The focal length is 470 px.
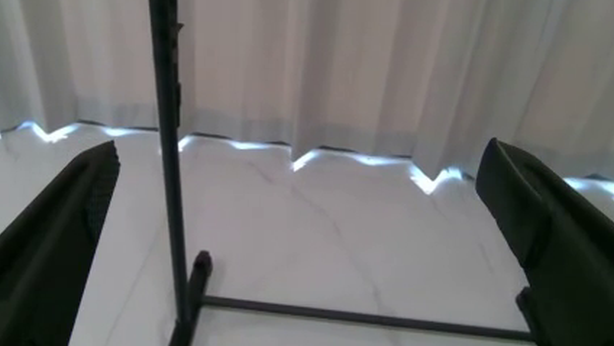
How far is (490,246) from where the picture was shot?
4.105 feet

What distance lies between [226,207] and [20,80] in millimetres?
777

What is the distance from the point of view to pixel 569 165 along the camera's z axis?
4.824ft

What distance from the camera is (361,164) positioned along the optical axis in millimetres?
1484

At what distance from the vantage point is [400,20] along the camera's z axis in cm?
126.0

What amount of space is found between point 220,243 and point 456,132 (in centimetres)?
75.5

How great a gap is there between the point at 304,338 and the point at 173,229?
398 millimetres

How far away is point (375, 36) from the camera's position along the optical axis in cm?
129.7

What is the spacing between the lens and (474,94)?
135.3 centimetres

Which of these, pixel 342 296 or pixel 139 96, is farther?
pixel 139 96

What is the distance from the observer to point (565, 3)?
3.916 feet

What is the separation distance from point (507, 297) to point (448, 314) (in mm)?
163

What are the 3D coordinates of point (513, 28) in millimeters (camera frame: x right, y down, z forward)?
(527, -373, 1255)

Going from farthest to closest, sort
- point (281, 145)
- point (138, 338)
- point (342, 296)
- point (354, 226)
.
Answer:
point (281, 145), point (354, 226), point (342, 296), point (138, 338)

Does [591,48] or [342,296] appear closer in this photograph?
[342,296]

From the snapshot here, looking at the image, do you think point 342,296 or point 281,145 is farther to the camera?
point 281,145

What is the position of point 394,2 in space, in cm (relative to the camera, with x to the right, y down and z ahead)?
(22.6, -44.6, 124.4)

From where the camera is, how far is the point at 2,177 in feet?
4.07

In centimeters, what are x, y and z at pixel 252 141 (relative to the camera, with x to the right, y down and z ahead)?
(-17.3, -10.0, 147.6)

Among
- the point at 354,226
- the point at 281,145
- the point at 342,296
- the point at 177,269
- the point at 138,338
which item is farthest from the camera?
the point at 281,145

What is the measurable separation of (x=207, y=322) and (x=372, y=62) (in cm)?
82.4

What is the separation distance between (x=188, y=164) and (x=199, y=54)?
324mm

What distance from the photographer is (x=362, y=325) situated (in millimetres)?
991
